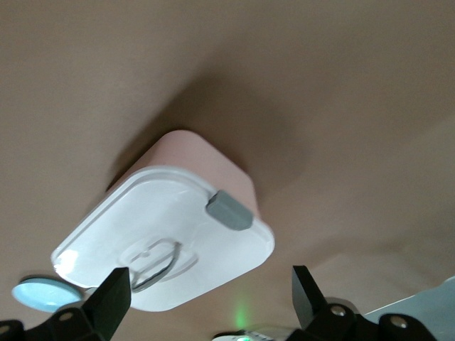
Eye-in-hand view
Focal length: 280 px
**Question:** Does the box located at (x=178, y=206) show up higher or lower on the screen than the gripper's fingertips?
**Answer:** Higher.

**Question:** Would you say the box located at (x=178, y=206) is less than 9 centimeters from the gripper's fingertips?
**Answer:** No.

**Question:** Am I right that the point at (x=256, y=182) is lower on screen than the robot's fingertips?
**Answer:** No.

